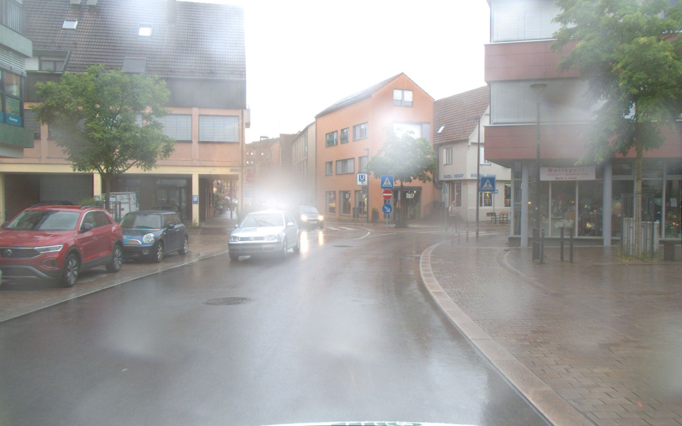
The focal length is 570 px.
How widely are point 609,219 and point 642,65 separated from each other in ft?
26.7

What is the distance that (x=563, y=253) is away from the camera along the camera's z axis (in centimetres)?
1851

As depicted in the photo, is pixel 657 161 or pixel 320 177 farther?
pixel 320 177

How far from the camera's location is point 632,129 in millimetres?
16454

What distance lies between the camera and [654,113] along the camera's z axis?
14019 millimetres

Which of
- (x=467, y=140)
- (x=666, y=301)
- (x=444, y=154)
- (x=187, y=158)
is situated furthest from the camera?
(x=444, y=154)

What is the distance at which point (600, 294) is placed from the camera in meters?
10.2

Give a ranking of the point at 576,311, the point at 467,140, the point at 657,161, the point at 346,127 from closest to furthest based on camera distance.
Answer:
1. the point at 576,311
2. the point at 657,161
3. the point at 467,140
4. the point at 346,127

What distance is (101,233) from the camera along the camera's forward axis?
13.0 meters

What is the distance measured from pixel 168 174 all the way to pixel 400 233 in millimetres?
14027

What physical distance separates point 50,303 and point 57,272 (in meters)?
1.37

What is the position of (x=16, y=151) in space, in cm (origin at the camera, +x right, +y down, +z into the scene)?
(-1102, -187, 1918)

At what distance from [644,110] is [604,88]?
10.4ft

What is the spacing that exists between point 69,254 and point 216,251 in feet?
30.5

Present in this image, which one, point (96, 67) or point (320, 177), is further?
point (320, 177)

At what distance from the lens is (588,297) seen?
9850 millimetres

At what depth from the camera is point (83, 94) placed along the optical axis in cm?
1928

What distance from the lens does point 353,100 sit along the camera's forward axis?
53.2m

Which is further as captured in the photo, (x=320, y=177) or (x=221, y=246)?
(x=320, y=177)

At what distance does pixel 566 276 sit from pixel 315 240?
25847mm

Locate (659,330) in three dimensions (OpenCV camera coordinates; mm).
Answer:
(3935, 1452, 7226)

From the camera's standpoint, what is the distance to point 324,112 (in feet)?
200

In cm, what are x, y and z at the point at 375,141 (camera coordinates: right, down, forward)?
(248, -557, 4930)
